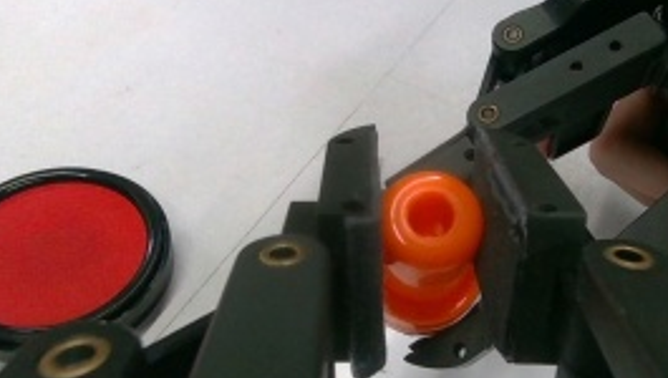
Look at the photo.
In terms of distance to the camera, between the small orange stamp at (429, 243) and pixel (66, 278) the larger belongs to pixel (66, 278).
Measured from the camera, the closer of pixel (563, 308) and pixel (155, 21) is pixel (563, 308).
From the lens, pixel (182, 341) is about 7.6 cm away.
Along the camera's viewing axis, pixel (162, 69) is 26.0 cm out.
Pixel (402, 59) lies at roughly 28.5 cm from the camera.
